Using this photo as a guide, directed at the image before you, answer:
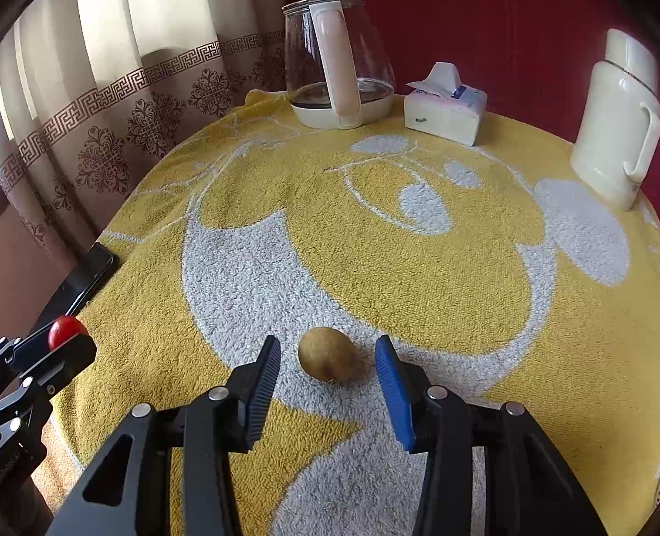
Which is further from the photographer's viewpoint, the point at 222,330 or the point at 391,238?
the point at 391,238

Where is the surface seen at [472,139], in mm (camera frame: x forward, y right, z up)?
(254, 165, 150)

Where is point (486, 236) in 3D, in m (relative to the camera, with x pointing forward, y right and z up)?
(0.173, 0.116, 0.024)

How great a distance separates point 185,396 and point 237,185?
0.643 feet

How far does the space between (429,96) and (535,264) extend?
0.225 m

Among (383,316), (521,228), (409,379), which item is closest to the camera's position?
(409,379)

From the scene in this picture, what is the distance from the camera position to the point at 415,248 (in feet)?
0.571

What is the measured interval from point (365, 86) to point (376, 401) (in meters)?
0.358

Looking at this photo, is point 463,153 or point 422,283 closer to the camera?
point 422,283

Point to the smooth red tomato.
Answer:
(64, 327)

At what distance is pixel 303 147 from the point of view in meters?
0.277

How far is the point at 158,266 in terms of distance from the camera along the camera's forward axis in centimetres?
19.2

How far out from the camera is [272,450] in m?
0.105

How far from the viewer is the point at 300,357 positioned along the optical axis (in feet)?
0.392

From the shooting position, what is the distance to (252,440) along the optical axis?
0.066 metres

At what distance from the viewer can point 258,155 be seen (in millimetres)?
275

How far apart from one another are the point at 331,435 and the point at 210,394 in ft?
0.215

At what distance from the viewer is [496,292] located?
14.5 cm
